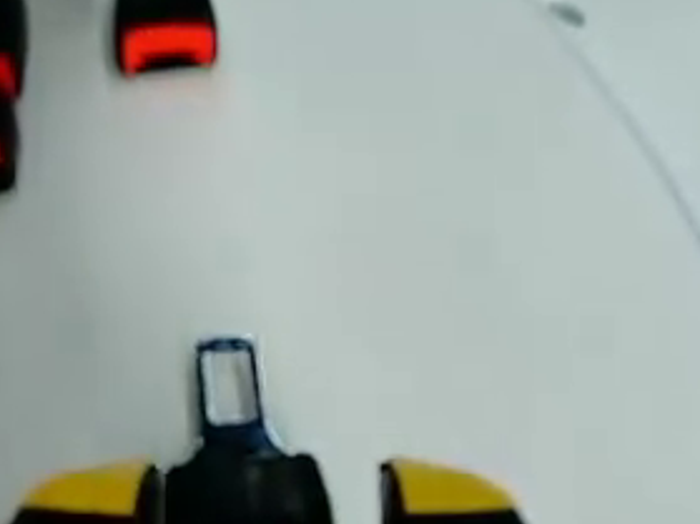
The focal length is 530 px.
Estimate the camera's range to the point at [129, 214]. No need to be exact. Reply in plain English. From the viewpoint of this photo, the point at [129, 214] is 20 cm away.
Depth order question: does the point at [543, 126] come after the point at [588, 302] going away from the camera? Yes
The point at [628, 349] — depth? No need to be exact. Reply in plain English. The camera sees the point at [628, 349] at a depth of 24 cm.
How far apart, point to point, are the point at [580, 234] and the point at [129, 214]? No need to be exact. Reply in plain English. The estimated distance from the point at [129, 214] to the point at [580, 234] is 22 cm.
